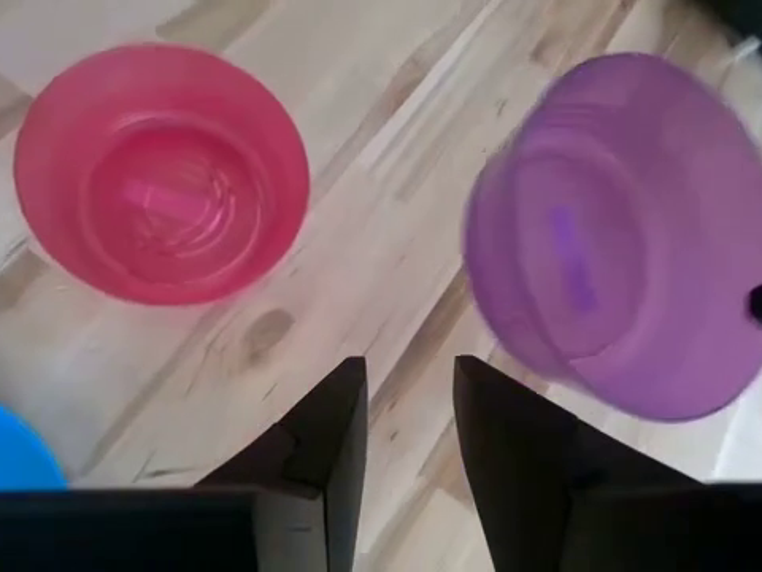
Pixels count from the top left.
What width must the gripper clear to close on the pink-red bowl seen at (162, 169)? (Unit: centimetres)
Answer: 11.9 centimetres
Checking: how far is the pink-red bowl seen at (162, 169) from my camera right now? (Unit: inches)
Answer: 10.2 inches
